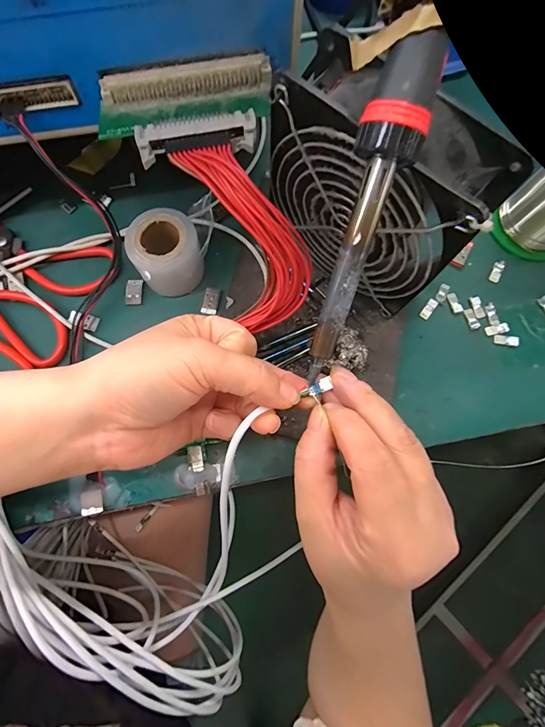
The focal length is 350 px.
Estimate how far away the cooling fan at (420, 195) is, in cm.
21.0
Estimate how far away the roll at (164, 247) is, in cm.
25.3
